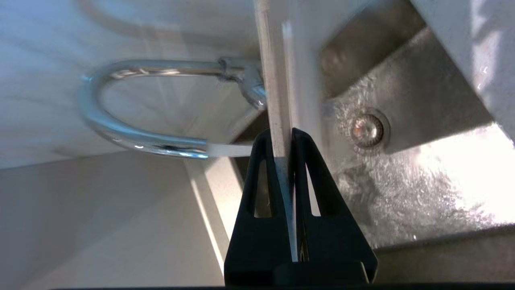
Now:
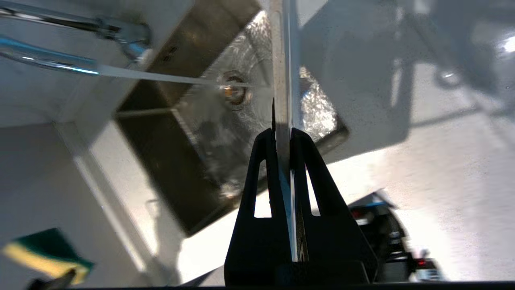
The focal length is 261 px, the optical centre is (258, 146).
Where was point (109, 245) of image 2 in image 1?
[210, 276]
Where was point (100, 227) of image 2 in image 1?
[204, 255]
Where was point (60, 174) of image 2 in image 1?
[178, 195]
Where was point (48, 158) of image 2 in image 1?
[170, 178]
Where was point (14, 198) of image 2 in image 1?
[140, 217]
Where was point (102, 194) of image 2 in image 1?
[210, 219]
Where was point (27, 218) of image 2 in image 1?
[147, 238]
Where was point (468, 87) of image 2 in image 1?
out of view
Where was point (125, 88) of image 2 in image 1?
[242, 124]
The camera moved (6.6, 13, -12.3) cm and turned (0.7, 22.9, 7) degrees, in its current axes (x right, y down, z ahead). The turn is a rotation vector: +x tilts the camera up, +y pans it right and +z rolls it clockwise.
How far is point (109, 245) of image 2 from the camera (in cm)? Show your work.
Match in image 1: (210, 276)
Lens distortion: small
Corrected for the turn = (210, 276) rotated by (-0.7, -22.9, -7) degrees = (107, 314)
Parallax in y = 314 - 245 = 69 px
Pixels from centre = 314 - 146 = 168 px
Depth = (focal length · move down - pixels from centre · move ahead) / parallax = (261 · 13 - 168 · (-12.3)) / 69 = (3393 - (-2066.4)) / 69 = 5459.4 / 69 = 79.1 cm
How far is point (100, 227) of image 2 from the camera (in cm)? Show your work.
Match in image 1: (204, 255)
Lens distortion: small
Corrected for the turn = (204, 255) rotated by (-0.7, -22.9, -7) degrees = (96, 292)
Parallax in y = 292 - 227 = 65 px
Pixels from centre = 292 - 146 = 146 px
Depth = (focal length · move down - pixels from centre · move ahead) / parallax = (261 · 13 - 146 · (-12.3)) / 65 = (3393 - (-1795.8)) / 65 = 5188.8 / 65 = 79.8 cm
